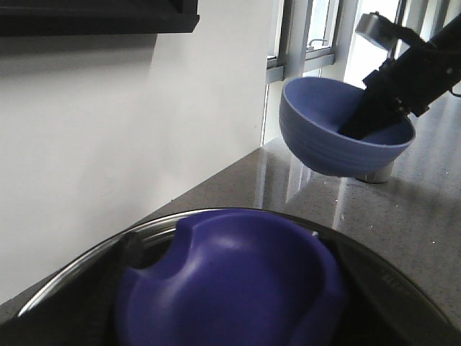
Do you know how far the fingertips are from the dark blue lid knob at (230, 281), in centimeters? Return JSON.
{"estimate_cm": 2.1}
